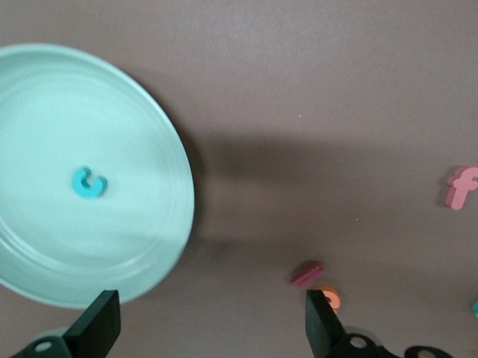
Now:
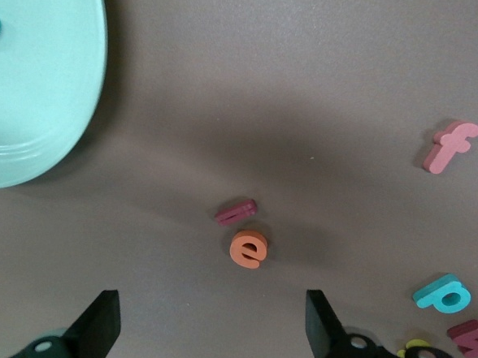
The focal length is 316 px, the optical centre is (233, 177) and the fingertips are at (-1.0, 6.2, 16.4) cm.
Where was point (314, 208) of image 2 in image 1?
[368, 256]
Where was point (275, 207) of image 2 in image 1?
[337, 263]
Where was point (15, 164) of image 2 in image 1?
[133, 278]
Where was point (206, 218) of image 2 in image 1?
[285, 285]
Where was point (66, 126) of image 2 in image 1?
[168, 238]
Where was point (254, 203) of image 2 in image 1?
[319, 264]
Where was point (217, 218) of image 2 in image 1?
[293, 283]
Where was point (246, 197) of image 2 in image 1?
[312, 260]
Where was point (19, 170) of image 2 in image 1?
[138, 282]
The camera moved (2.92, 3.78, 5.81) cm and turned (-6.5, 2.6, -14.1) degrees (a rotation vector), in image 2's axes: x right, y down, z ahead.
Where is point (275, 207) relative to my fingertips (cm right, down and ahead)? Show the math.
Same point in image 1: (337, 263)
Lens distortion: small
Without the rotation = (337, 263) rotated by (6.5, -2.6, 14.1) degrees = (300, 245)
Disparity in y = 245 - 207 = 38 px
Pixels from centre = 245 - 177 = 68 px
Depth = (focal length · move down - pixels from centre · move ahead) / disparity = (316 · 3.78 - 68 · 5.81) / 38 = (1194.48 - 395.08) / 38 = 799.4 / 38 = 21.0 cm
Right of the camera = (x - centre x) · depth / focal length = (275 - 233) · 21.0 / 316 = 2.8 cm
Down from the camera = (y - centre y) · depth / focal length = (207 - 177) · 21.0 / 316 = 2.0 cm
Offset = (right, down, depth) - fingertips = (2.8, 2.0, 21.0) - (-1.0, 6.2, 16.4) = (3.8, -4.2, 4.6) cm
Would the fingertips close on that exact spot? no
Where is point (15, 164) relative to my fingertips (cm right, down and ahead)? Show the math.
Same point in image 1: (133, 278)
Lens distortion: small
Without the rotation = (133, 278) rotated by (6.5, -2.6, 14.1) degrees = (103, 213)
Disparity in x = 103 - 15 = 88 px
Pixels from centre = 103 - 233 = -130 px
Depth = (focal length · move right - pixels from centre · move ahead) / disparity = (316 · 2.92 - (-130) · 5.81) / 88 = (922.72 - (-755.3)) / 88 = 1678.02 / 88 = 19.1 cm
Right of the camera = (x - centre x) · depth / focal length = (15 - 233) · 19.1 / 316 = -13.2 cm
Down from the camera = (y - centre y) · depth / focal length = (164 - 177) · 19.1 / 316 = -0.8 cm
Offset = (right, down, depth) - fingertips = (-13.2, -0.8, 19.1) - (-1.0, 6.2, 16.4) = (-12.2, -7.0, 2.7) cm
Would the fingertips close on that exact spot? no
